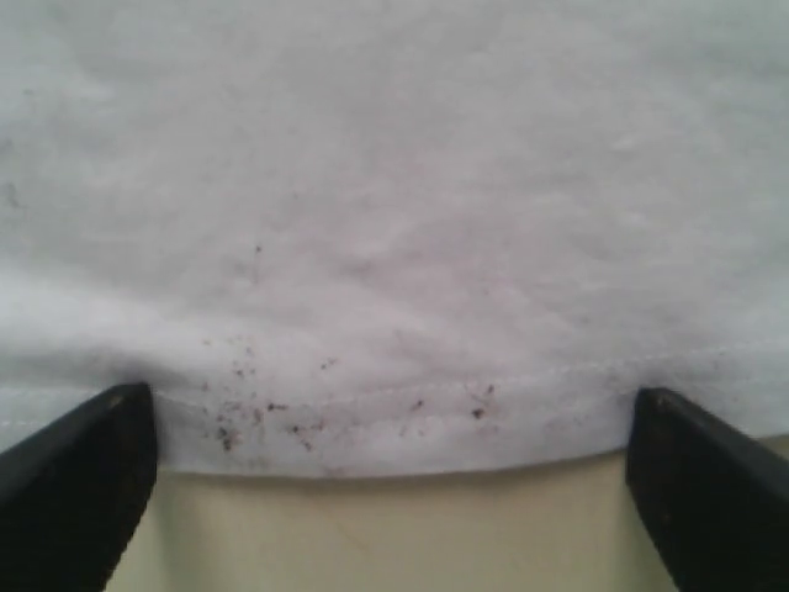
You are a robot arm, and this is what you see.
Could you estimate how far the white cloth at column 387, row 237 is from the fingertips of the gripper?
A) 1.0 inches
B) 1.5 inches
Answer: B
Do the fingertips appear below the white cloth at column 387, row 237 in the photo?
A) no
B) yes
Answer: B
